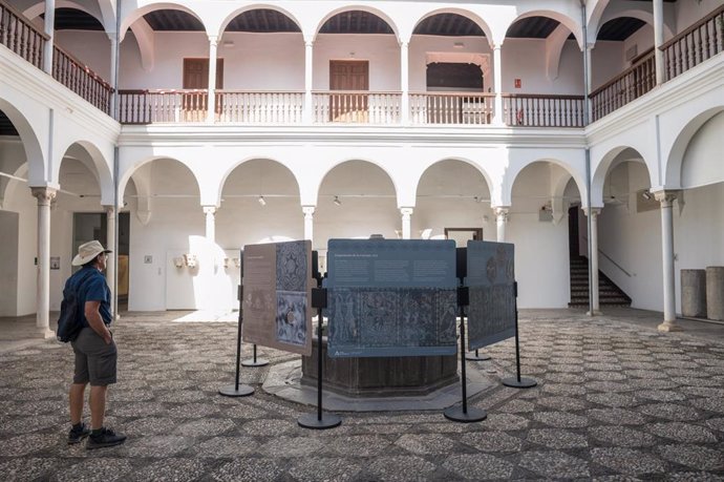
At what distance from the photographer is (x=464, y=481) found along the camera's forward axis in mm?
3352

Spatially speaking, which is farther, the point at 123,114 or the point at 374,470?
the point at 123,114

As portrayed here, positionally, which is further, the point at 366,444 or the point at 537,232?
the point at 537,232

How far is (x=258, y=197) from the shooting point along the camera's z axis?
51.7ft

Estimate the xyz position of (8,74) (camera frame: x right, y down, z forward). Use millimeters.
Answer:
(-6208, -2933, 8617)

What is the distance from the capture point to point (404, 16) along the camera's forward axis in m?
13.5

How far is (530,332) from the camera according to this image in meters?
10.7

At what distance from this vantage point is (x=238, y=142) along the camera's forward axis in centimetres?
1330

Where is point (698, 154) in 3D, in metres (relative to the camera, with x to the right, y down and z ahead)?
(6.93, -1.77, 10.09)

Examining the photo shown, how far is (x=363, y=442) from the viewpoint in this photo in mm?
4098

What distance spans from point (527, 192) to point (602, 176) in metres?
2.97

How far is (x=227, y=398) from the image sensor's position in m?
5.46

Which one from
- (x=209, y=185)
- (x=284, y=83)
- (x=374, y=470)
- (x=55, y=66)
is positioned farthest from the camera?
(x=284, y=83)

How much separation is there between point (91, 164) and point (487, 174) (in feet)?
36.5

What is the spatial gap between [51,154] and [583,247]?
59.5 feet

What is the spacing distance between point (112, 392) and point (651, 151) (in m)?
11.4

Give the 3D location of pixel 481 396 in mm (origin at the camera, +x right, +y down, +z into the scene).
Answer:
(1330, 1734, 5473)

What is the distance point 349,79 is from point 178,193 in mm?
6630

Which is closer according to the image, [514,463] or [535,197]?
[514,463]

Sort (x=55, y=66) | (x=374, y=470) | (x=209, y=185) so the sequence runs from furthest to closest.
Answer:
(x=209, y=185), (x=55, y=66), (x=374, y=470)

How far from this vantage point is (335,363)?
18.4ft

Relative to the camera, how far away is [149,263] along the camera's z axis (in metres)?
15.5

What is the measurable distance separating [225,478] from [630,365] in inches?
239
